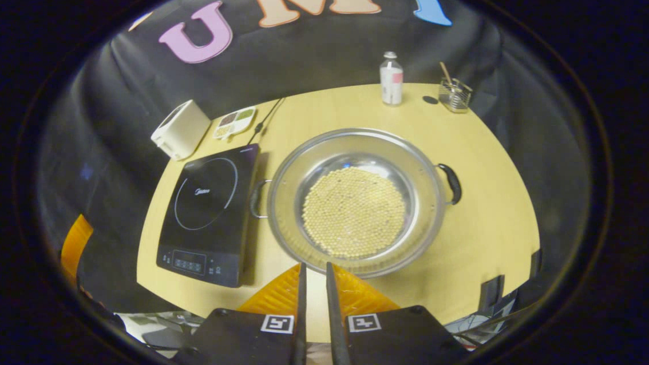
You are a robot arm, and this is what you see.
quick check: the point at (178, 104) or the point at (467, 177) closer to cam?
Answer: That's the point at (467, 177).
What's the depth to the induction cooktop @ (207, 213), in millimeters?
Answer: The induction cooktop @ (207, 213) sits about 314 millimetres away.
For this image, is the camera closer to the point at (371, 272) or not, when compared with the point at (300, 77)? Yes or no?
Answer: Yes
Looking at this photo, would you say the point at (448, 229) is nearer to the camera than the point at (171, 123)? Yes or no?
Answer: Yes
